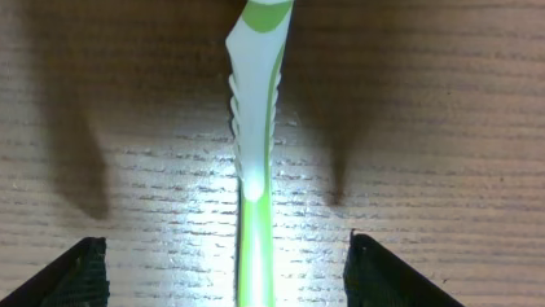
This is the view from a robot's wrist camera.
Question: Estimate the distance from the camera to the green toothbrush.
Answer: 0.080 m

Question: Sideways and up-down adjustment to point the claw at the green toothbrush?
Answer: 0.008 m to the right, 0.048 m up

